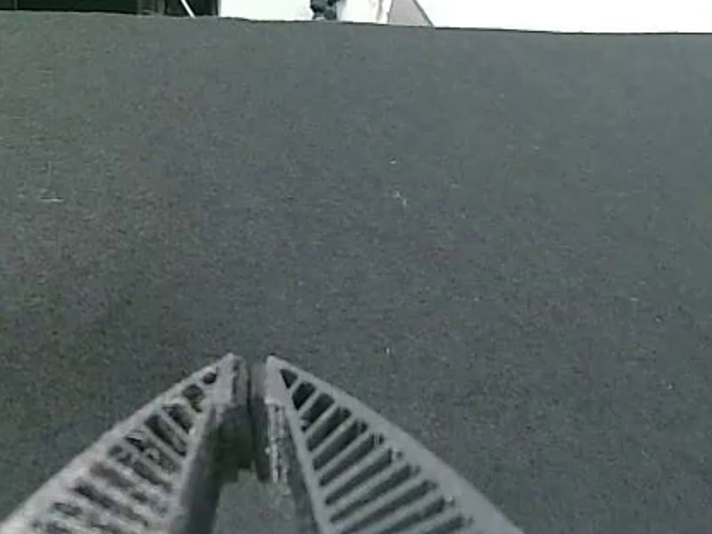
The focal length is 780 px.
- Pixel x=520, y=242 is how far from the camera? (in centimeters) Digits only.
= 37.2
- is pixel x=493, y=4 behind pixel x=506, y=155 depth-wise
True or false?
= true
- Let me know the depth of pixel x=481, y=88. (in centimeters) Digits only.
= 46.9
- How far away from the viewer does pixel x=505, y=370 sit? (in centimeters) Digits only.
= 31.5
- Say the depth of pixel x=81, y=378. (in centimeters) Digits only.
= 28.5
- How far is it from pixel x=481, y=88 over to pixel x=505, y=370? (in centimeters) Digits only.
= 21.4
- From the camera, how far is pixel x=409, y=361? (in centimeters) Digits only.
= 31.1
